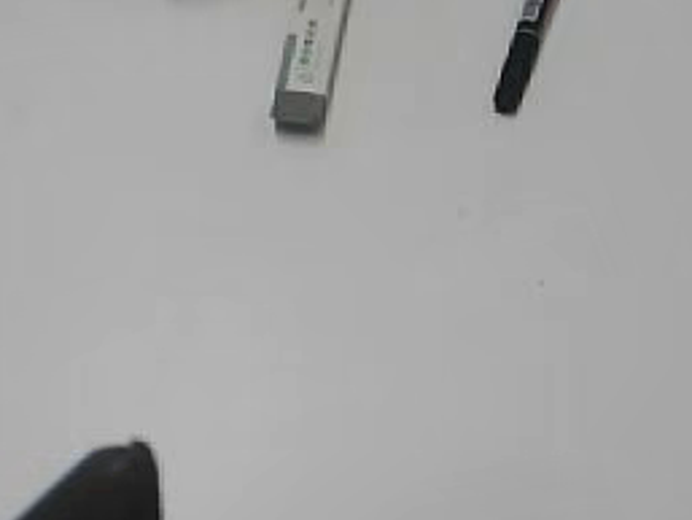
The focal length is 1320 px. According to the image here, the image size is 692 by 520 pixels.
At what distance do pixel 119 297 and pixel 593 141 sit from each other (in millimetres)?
151

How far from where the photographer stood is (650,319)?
0.378 meters

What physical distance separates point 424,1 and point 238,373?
5.61 inches

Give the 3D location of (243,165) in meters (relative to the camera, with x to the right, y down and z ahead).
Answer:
(-0.031, -0.029, 0.402)

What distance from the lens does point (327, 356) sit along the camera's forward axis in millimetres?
373

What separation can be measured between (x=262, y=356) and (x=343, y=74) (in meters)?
0.100

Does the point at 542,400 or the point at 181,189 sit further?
the point at 181,189

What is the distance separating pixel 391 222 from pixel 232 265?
0.159 feet

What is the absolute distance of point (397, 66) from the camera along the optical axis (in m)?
0.420

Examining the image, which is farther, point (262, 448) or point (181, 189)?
point (181, 189)

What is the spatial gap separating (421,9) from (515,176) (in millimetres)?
70

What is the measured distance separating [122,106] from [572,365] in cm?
15.9

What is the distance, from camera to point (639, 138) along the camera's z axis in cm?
40.6

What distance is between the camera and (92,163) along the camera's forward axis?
1.323ft

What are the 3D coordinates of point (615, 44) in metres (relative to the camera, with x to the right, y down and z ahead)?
(0.088, -0.070, 0.424)

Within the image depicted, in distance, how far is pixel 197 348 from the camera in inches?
14.74

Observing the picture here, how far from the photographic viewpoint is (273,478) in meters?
0.356

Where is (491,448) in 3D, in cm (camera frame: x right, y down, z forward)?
(3.9, 5.1, 36.0)

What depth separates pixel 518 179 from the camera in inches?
15.74

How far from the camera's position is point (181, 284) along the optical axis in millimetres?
384
